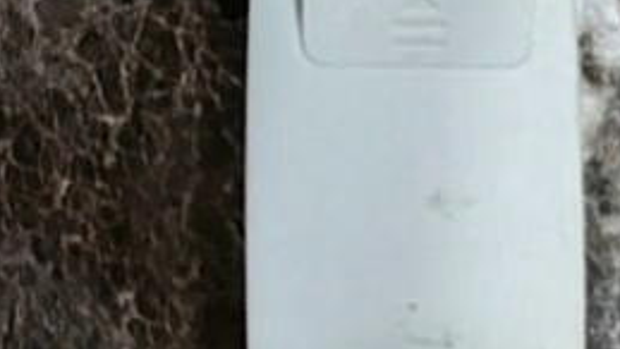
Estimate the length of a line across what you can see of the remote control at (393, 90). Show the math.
Real size ≈ 3.4 cm
Endpoints: (248, 92), (576, 88)
Size in the image = √((576 − 248)² + (92 − 88)²) = 328 px
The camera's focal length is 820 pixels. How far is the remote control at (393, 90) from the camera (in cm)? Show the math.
Distance = focal length × real size ÷ size in the image = 820 × 3.4 ÷ 328 = 8.5 cm
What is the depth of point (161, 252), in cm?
10.1
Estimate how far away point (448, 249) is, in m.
0.081
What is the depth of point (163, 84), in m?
0.105
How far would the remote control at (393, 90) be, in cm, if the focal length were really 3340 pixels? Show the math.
Distance = focal length × real size ÷ size in the image = 3340 × 3.4 ÷ 328 = 34.6 cm
